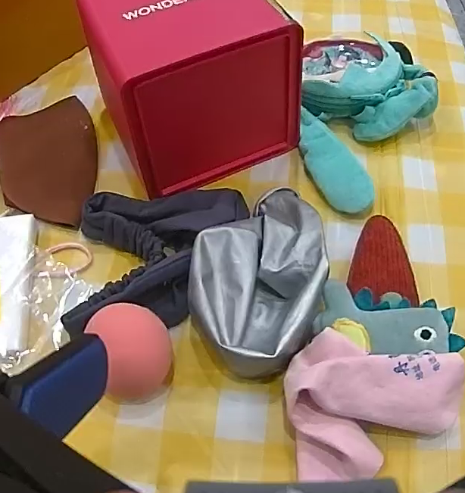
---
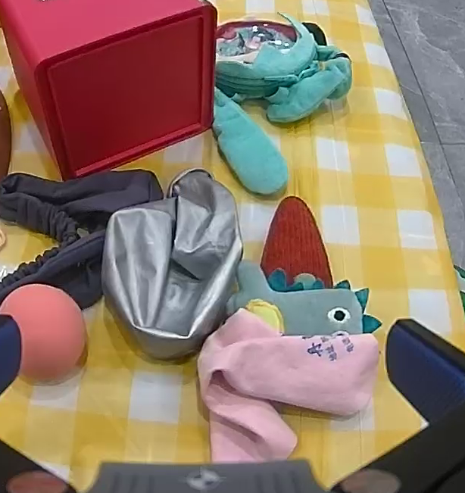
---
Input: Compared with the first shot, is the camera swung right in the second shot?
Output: yes
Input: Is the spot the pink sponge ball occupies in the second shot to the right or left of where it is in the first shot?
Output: left
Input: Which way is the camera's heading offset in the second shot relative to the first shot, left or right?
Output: right
